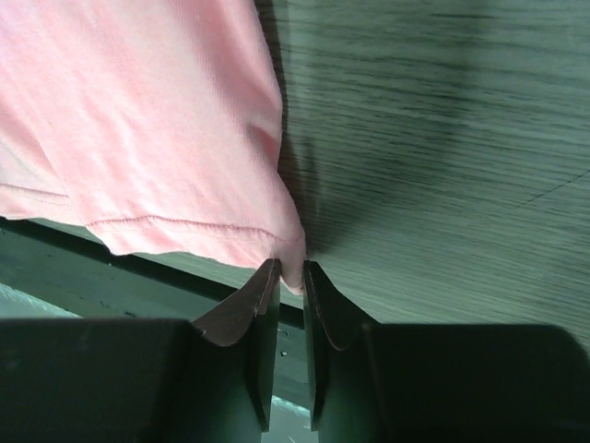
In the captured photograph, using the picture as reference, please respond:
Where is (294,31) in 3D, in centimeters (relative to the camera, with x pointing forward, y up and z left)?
(9.7, 5.1, 0.1)

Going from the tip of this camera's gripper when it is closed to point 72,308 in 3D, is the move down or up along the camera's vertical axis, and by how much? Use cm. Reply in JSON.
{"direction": "down", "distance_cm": 6.5}

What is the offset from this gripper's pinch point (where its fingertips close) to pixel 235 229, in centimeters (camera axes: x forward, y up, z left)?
(0.2, 1.5, 2.3)

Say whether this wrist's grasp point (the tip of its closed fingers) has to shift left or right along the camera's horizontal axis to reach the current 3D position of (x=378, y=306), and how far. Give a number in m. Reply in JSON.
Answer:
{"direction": "right", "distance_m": 0.040}

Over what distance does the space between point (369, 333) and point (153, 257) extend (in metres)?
0.21

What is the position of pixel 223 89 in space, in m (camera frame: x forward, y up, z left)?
(0.110, 0.040, 0.022)

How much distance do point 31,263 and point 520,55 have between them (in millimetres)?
358

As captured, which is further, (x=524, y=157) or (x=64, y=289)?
(x=64, y=289)

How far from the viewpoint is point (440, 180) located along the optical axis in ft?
0.36

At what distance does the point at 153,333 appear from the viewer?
3.4 cm

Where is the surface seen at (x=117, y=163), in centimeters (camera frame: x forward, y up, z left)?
(15.4, 2.5, 7.7)

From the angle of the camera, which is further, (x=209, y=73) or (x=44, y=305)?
(x=44, y=305)

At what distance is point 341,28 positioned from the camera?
0.302 feet

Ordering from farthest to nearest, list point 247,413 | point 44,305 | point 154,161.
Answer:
point 44,305
point 154,161
point 247,413

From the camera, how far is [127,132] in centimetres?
14.0

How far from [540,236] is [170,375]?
0.381 ft

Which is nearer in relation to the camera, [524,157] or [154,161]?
[524,157]

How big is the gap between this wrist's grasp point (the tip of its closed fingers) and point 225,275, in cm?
6.0

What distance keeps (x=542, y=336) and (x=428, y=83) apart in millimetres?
76

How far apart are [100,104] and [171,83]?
0.04 meters

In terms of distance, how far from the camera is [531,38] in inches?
3.10

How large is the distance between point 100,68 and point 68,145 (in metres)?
0.05

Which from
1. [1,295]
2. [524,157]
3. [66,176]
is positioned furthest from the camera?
[1,295]

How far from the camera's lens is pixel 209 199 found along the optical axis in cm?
14.7

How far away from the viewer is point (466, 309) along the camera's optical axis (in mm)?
143

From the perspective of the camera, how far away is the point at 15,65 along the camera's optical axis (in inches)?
5.51

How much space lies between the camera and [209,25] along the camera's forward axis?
0.329ft
